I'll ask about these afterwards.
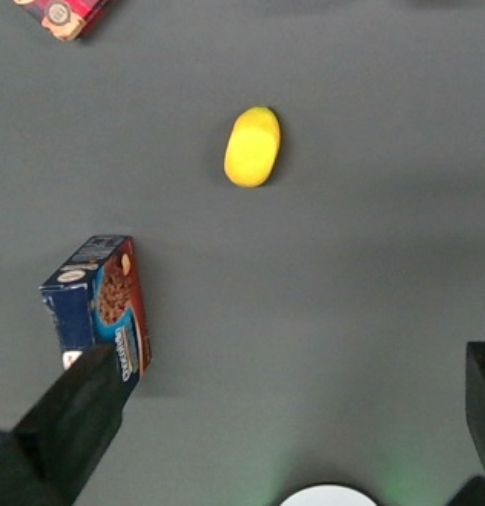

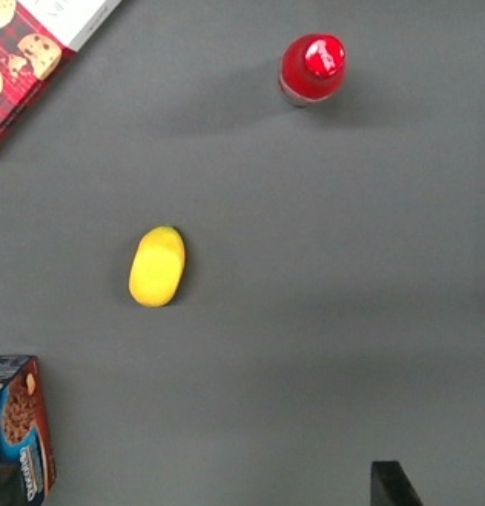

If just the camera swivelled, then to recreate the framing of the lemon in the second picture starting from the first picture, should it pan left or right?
right
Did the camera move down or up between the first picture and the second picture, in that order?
up
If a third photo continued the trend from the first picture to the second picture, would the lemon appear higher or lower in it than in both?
lower
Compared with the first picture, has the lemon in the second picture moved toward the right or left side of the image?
left
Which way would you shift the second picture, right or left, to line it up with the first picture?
right
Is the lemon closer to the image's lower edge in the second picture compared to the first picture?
yes
